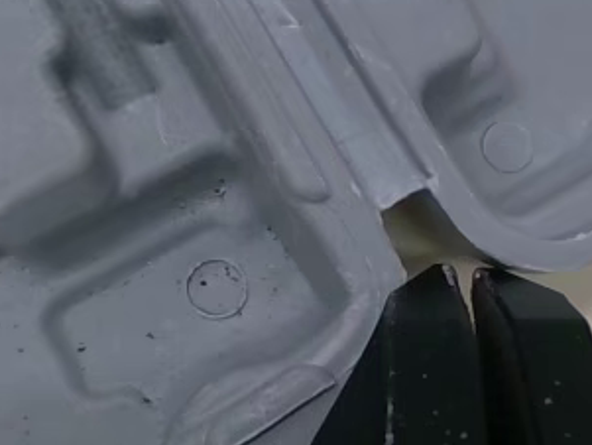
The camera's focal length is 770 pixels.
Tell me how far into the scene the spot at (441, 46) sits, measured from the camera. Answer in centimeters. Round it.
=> About 10 cm from the camera.
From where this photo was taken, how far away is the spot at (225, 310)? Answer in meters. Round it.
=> Maybe 0.11 m.
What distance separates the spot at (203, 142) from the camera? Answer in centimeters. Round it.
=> Maybe 10 cm.
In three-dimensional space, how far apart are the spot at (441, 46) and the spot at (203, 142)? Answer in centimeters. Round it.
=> About 3 cm.
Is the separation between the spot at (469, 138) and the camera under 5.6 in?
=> Yes
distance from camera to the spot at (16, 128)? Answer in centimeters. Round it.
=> 10 cm from the camera.
